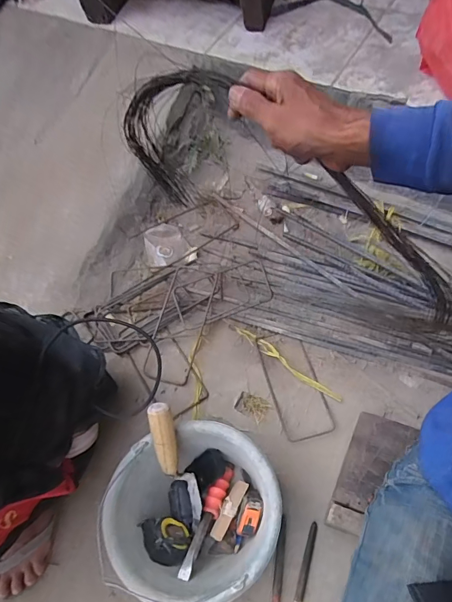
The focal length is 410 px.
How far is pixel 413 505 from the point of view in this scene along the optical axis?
36.8 cm

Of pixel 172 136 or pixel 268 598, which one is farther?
pixel 172 136

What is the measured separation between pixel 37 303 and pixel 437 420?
0.808 meters

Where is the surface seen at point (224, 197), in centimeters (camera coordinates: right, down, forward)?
(1.1, -22.5, 104.7)

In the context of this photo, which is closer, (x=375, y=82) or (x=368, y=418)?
(x=368, y=418)

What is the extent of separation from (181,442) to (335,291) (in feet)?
1.460

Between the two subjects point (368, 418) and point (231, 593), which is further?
point (368, 418)

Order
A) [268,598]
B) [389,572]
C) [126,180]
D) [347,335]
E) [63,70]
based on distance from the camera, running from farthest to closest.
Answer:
[63,70], [126,180], [347,335], [268,598], [389,572]

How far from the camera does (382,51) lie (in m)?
0.906

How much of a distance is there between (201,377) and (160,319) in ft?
0.535

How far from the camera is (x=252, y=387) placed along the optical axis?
78.8 centimetres

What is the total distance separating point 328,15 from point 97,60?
0.498 metres

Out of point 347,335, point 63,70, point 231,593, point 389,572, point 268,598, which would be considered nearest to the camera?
point 389,572

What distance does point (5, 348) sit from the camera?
0.551 m

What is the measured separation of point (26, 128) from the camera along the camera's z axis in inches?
41.91

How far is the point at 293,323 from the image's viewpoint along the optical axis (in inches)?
33.36

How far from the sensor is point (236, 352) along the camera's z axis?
841 millimetres

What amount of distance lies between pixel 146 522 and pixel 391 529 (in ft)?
1.321

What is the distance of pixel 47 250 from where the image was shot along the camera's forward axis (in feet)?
3.168

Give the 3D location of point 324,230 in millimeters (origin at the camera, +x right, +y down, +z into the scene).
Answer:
(227, -146, 942)

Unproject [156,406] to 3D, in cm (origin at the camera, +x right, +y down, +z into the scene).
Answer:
(-9.2, 15.4, 58.1)

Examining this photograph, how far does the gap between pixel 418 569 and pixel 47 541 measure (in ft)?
2.151

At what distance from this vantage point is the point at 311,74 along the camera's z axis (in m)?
0.911
